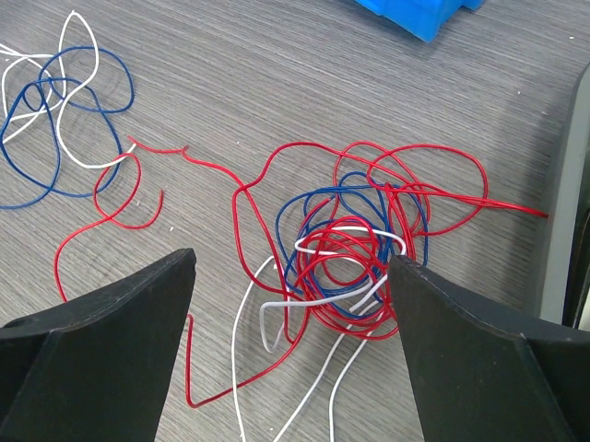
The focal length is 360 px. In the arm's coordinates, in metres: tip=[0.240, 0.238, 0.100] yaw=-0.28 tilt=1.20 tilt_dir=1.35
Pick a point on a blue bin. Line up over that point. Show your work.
Blue bin: at (422, 17)
Where the gripper would land: (309, 288)
Gap right in the image ~ 0.076 m
Gap up in the image ~ 0.164 m
Image right, in the arm's axes = (cos(yaw), sin(yaw)) = (cos(-0.28), sin(-0.28)) = (0.961, -0.276)
Image up, in the arm's axes = (-sin(yaw), cos(yaw)) = (0.276, 0.961)
Move = gap right * image right + gap up * image up = 0.076 * (0.961, -0.276) + 0.164 * (0.276, 0.961) = (0.118, 0.137) m
New position = tip + move = (0.240, 0.238) + (0.118, 0.137) = (0.358, 0.375) m
Distance to move = sqrt(0.118**2 + 0.137**2) = 0.181 m
Lined up before moving (within 0.02 m)? 0.181 >= 0.02, so no
